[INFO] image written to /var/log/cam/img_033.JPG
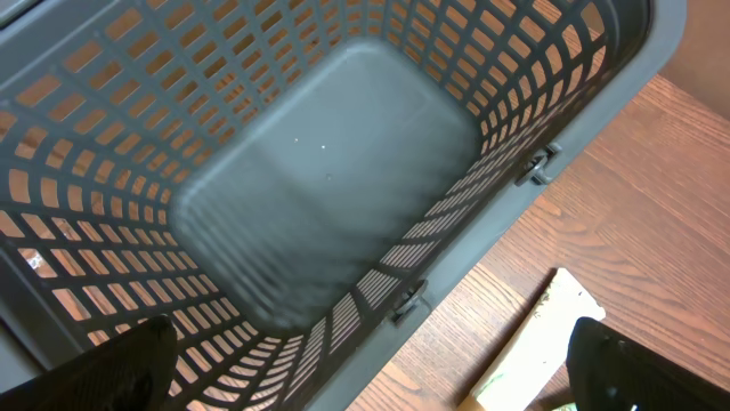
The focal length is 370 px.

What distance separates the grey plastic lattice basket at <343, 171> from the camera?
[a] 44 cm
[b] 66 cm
a
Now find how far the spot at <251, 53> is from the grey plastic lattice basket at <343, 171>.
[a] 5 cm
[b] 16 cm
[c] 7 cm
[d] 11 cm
b
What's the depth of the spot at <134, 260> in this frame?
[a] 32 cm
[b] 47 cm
a
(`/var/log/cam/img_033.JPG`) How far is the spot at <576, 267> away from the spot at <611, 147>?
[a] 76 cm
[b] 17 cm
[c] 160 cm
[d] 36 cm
b
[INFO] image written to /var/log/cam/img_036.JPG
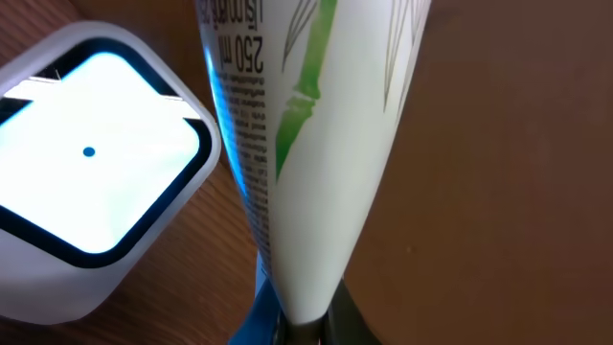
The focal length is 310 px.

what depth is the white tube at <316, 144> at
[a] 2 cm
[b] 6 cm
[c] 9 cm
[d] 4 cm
b
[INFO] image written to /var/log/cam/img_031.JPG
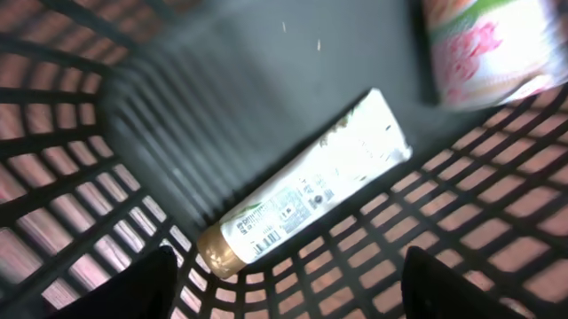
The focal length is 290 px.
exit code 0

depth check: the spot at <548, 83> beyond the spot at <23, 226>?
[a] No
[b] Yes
b
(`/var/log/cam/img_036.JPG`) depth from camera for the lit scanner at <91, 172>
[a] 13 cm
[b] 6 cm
a
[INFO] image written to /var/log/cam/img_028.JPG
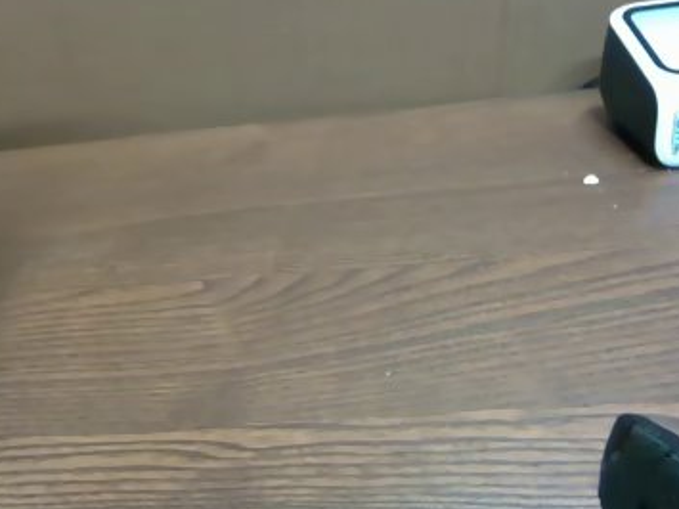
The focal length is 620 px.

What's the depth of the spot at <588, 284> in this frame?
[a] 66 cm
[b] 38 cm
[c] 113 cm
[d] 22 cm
b
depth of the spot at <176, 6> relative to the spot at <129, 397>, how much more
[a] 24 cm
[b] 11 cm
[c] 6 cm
a
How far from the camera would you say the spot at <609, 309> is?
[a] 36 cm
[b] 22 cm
a
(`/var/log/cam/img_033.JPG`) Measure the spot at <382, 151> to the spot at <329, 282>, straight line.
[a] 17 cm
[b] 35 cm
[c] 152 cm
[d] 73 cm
a
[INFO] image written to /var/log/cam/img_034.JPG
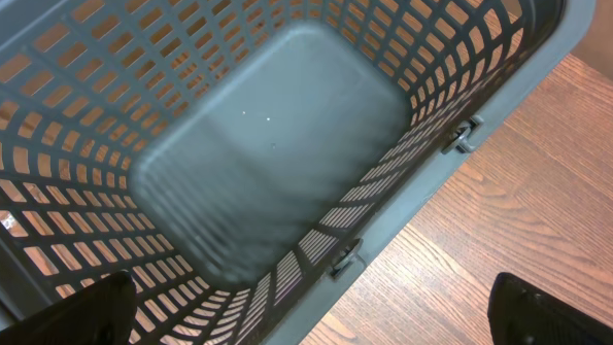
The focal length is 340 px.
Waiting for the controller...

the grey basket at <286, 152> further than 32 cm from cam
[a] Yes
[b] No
a
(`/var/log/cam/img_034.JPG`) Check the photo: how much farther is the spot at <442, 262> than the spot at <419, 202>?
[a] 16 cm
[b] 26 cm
b
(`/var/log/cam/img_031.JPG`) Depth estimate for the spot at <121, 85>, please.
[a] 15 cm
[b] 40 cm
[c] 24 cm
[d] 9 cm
c
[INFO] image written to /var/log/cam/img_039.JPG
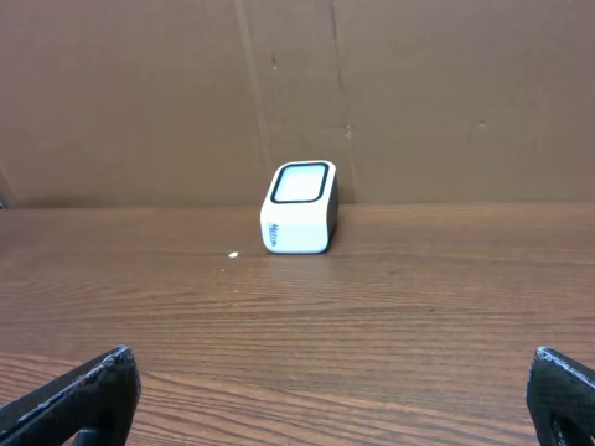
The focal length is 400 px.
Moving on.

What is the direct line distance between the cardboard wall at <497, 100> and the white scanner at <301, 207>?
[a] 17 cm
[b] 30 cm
b
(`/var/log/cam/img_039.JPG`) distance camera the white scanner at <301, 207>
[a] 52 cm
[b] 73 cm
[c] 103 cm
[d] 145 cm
a
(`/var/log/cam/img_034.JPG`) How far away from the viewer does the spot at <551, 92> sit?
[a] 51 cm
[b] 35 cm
a
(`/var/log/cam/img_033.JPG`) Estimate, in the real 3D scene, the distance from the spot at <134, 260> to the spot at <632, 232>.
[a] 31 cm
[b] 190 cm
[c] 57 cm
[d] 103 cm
c
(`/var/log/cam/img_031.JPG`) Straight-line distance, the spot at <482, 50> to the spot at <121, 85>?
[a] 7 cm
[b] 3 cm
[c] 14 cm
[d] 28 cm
d
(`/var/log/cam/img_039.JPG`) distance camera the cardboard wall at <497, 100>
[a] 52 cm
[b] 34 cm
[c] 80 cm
a
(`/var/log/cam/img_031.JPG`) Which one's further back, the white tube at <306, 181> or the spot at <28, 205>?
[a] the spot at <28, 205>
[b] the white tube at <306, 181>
b
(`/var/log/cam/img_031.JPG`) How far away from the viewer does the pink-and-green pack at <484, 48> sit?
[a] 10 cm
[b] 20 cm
b
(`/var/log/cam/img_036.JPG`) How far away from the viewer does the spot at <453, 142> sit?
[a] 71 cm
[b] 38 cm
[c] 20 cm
c
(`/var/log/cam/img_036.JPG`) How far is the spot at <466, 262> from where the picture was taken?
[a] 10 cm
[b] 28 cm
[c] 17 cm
b
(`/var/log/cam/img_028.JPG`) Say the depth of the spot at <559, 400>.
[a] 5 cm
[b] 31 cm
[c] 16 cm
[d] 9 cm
b
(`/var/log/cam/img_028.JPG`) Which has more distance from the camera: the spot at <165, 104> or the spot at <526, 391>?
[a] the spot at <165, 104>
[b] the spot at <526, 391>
a
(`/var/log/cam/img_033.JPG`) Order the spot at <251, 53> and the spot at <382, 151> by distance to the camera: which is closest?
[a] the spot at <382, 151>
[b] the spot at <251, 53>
b
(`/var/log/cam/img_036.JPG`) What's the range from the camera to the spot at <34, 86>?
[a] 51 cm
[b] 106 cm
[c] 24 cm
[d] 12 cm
d
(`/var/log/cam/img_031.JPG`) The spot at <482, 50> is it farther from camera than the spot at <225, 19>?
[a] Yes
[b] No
b
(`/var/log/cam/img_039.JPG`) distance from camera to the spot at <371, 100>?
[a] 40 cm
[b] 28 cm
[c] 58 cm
c
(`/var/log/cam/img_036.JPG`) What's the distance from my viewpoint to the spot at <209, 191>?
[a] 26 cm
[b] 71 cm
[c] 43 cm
a
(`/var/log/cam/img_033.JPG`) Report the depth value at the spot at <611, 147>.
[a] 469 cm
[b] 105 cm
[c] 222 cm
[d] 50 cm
d
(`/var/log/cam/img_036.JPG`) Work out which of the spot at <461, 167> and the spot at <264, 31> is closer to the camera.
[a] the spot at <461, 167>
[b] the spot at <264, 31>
b
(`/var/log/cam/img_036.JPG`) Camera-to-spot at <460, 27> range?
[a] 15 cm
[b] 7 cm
a
